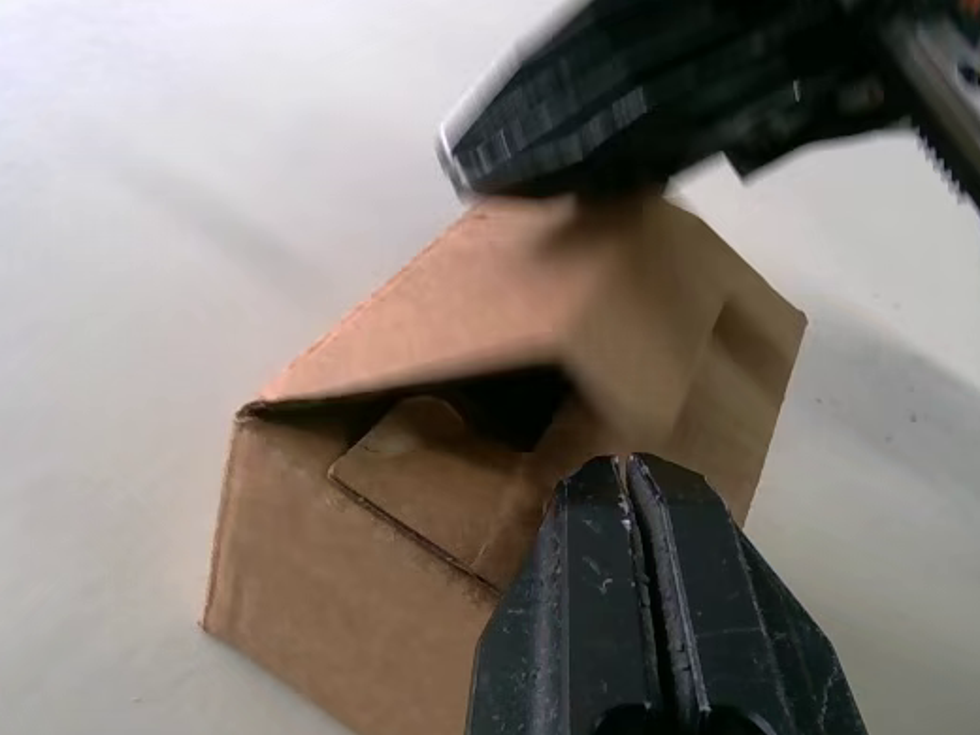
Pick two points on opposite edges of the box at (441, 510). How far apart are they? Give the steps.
Real span ≈ 11.6 cm
Endpoints: (274, 672), (722, 241)
Apparent span = √((722 − 274)² + (672 − 241)²) = 622 px
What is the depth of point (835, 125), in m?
0.148
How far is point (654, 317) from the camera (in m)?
0.124
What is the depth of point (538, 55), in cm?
11.8
